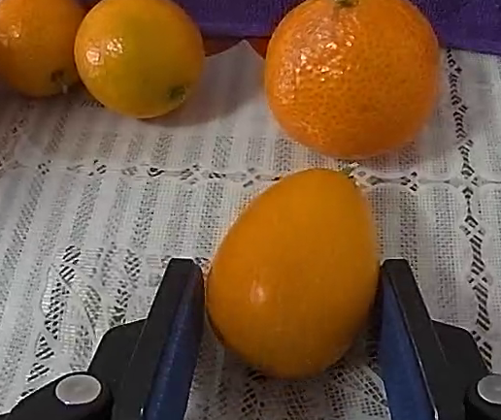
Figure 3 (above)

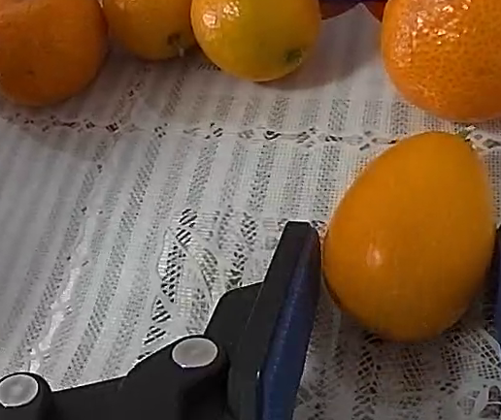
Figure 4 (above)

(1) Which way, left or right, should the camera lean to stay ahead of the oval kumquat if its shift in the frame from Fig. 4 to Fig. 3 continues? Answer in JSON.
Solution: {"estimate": "left"}
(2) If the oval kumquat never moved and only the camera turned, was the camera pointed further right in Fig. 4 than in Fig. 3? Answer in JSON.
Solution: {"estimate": "no"}
